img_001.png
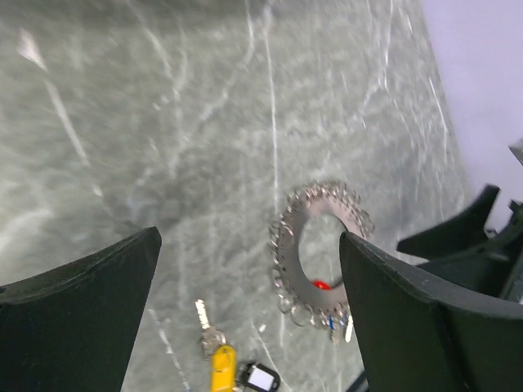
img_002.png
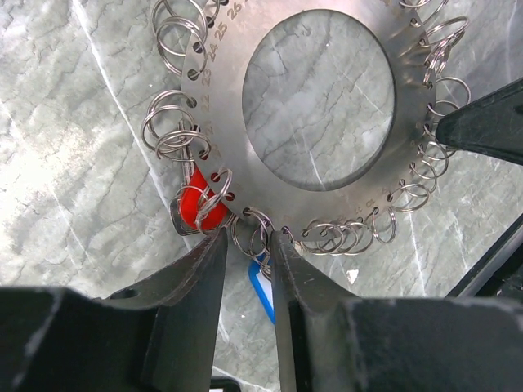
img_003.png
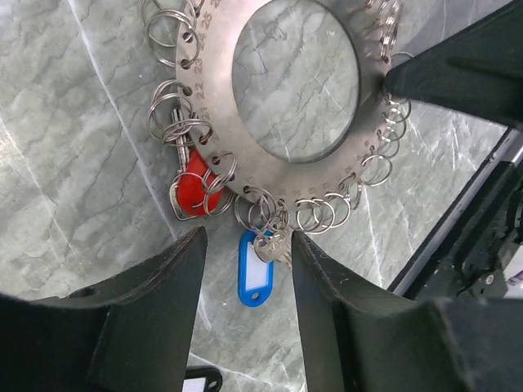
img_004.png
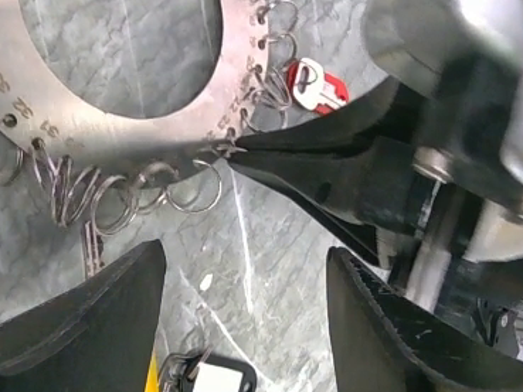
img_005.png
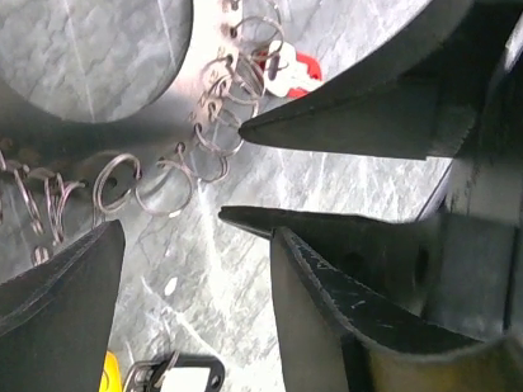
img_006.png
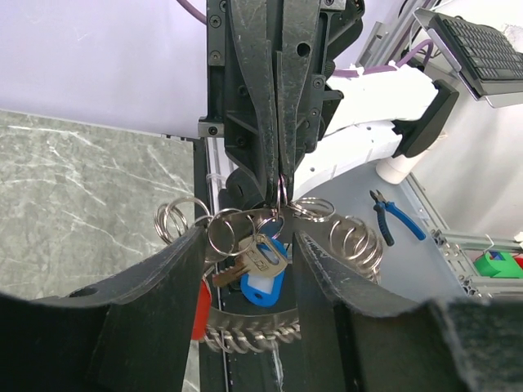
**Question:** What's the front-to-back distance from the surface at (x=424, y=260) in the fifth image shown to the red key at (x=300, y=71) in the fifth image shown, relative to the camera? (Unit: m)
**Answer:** Approximately 0.154 meters.

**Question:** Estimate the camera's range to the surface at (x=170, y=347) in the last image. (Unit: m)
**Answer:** I'd say 0.096 meters.

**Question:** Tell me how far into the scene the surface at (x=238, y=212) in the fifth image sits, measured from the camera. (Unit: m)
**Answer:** Somewhere near 0.179 meters.

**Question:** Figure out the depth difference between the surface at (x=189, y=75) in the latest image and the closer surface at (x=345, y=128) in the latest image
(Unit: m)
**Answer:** Around 0.163 meters, I think.

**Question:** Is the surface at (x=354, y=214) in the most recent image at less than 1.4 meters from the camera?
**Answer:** yep

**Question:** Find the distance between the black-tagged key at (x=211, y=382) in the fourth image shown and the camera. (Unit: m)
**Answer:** 0.246 meters.

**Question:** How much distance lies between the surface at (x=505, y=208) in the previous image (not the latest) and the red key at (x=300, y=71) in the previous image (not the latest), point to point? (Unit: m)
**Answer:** Around 0.177 meters, point to point.

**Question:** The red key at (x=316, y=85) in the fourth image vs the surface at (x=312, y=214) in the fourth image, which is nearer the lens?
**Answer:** the surface at (x=312, y=214) in the fourth image

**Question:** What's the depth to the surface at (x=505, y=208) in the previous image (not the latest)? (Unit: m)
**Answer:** The camera is 0.088 meters from the surface at (x=505, y=208) in the previous image (not the latest).

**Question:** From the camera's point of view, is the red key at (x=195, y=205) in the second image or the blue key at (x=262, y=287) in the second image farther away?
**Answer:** The blue key is deeper.

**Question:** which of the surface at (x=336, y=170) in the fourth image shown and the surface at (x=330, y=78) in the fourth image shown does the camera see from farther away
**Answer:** My answer is the surface at (x=330, y=78) in the fourth image shown.

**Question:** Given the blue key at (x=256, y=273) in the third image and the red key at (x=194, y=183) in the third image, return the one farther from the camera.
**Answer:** Looks like the blue key.

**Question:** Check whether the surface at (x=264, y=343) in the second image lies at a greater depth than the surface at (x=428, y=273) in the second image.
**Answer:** nope

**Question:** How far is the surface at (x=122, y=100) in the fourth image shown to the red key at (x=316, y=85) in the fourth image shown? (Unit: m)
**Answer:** It comes to 0.113 meters.

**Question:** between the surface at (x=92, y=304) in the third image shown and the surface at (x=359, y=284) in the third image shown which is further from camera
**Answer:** Farther: the surface at (x=359, y=284) in the third image shown

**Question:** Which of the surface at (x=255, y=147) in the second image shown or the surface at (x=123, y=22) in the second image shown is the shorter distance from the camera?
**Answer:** The surface at (x=123, y=22) in the second image shown is nearer.

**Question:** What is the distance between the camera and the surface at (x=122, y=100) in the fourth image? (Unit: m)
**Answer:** 0.214 meters, roughly.

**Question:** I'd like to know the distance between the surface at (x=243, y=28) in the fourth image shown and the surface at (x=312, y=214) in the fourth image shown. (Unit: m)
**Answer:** roughly 0.092 meters

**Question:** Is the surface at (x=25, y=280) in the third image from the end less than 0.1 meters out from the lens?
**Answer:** nope

